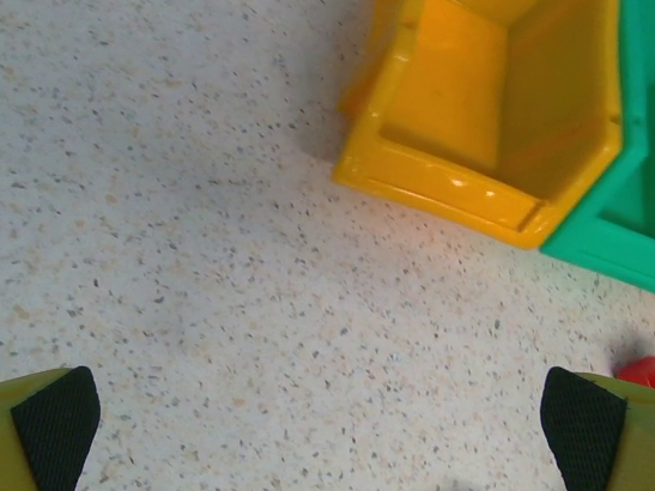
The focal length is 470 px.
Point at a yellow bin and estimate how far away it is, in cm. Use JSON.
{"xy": [479, 103], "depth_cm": 30.1}
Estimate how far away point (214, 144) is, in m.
0.241
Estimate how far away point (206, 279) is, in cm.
22.4
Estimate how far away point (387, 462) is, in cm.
22.9
